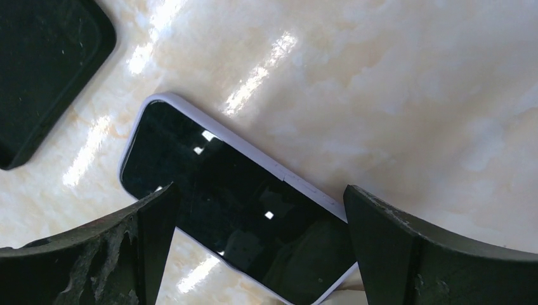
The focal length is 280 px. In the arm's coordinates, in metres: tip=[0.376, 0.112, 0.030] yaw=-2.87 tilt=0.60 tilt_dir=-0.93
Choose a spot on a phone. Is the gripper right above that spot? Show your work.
Phone: pixel (268, 222)
Where the gripper would land: (264, 186)
Gap right in the image ~ 0.002 m
Gap up in the image ~ -0.023 m
Image right, in the arm's axes = (cos(yaw), sin(yaw)) = (cos(-2.87), sin(-2.87)) = (-0.963, -0.268)
Image up, in the arm's axes = (-sin(yaw), cos(yaw)) = (0.268, -0.963)
Move = gap right * image right + gap up * image up = 0.002 * (-0.963, -0.268) + (-0.023) * (0.268, -0.963) = (-0.008, 0.022) m
Goal = tip + move = (0.376, 0.112) + (-0.008, 0.022) = (0.368, 0.134) m
Distance to move = sqrt((-0.008)**2 + 0.022**2) = 0.023 m
Lined up (within 0.02 m)? 0.023 >= 0.02, so no
